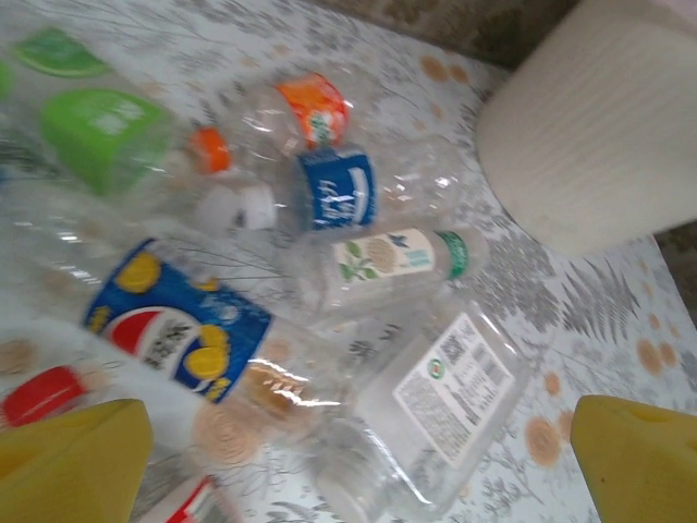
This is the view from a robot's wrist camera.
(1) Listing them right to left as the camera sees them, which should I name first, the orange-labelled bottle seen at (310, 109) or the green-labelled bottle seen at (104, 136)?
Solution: The orange-labelled bottle.
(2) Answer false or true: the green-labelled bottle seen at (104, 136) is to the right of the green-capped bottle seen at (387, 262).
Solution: False.
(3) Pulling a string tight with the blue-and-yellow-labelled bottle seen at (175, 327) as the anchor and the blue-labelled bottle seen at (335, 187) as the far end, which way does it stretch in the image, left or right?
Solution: Right.
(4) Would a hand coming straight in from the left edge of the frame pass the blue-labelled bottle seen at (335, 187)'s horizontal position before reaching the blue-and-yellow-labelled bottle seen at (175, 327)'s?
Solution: No.
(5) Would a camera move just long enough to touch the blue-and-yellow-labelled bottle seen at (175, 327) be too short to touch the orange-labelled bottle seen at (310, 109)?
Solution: Yes.
